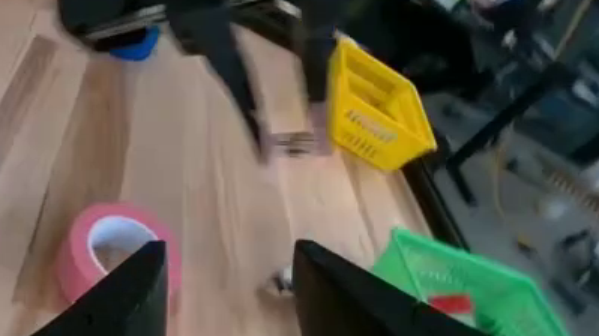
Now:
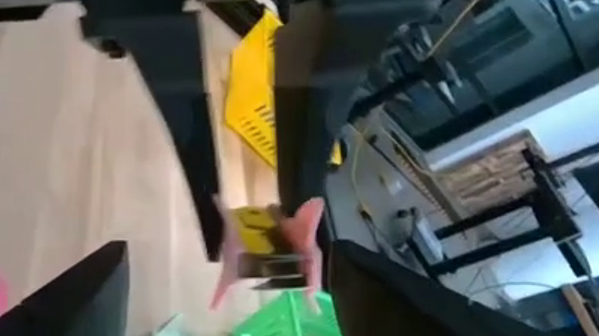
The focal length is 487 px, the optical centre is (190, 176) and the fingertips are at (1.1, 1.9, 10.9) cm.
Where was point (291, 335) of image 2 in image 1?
[409, 283]
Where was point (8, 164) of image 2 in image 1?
[154, 167]
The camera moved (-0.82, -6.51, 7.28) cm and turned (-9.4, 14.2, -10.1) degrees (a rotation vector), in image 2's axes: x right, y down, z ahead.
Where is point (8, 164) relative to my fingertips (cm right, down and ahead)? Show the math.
In image 1: (154, 167)
Lens distortion: small
With the camera's turn undone = (154, 167) rotated by (9.4, -14.2, 10.1) degrees = (36, 66)
Disparity in y = 66 − 164 = -98 px
Pixels from centre = 66 − 176 = -110 px
Depth = (focal length × move down − pixels from centre × move ahead) ÷ disparity = (487 × (-6.51) − (-110) × 7.28) ÷ (-98) = (-3170.37 − (-800.8)) ÷ (-98) = -2369.57 ÷ (-98) = 24.2 cm
Right of the camera = (x − centre x) × depth ÷ focal length = (8 − 190) × 24.2 ÷ 487 = -9.0 cm
Down from the camera = (y − centre y) × depth ÷ focal length = (164 − 176) × 24.2 ÷ 487 = -0.6 cm
From the fingertips = (right, down, depth) − fingertips = (-9.0, -0.6, 24.2) − (1.1, 1.9, 10.9) = (-10.1, -2.5, 13.3) cm
Between the fingers? no
